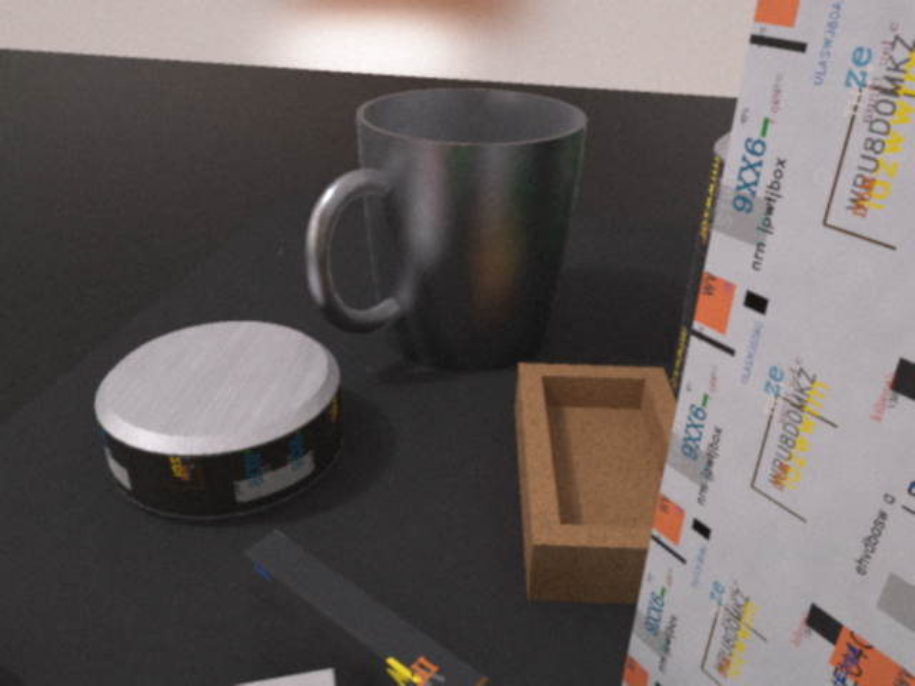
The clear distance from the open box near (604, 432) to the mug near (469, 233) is 3.0 cm.
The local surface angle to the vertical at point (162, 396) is 90 deg.
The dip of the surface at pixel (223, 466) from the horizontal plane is 90 deg.
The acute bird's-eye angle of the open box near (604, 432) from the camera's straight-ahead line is 1 deg.
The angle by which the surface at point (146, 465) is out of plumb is 0 deg.
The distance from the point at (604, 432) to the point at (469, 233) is 9.4 cm.
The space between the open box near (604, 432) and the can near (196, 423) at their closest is 6.7 cm.
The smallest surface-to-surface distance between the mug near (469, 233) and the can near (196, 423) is 1.2 cm.
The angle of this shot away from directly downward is 60 deg.
